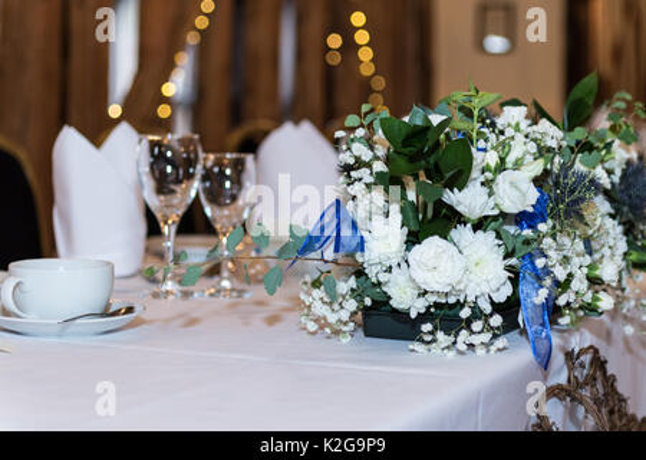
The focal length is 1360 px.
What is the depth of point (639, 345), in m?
1.714
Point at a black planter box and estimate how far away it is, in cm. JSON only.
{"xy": [414, 325], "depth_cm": 141.1}
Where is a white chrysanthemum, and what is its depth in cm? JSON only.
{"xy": [483, 265], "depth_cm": 136.1}
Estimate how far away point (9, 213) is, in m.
2.242
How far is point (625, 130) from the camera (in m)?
1.680
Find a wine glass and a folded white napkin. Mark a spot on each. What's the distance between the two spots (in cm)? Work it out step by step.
Wine glass: at (170, 191), depth ≈ 168.8 cm
Folded white napkin: at (99, 199), depth ≈ 180.4 cm
Offset across the image ≈ 10.6 cm
Depth offset = 180.4 − 168.8 = 11.6 cm
Straight-line distance = √(offset across the image² + depth offset²) = √(10.6² + 11.6²) = 15.7 cm
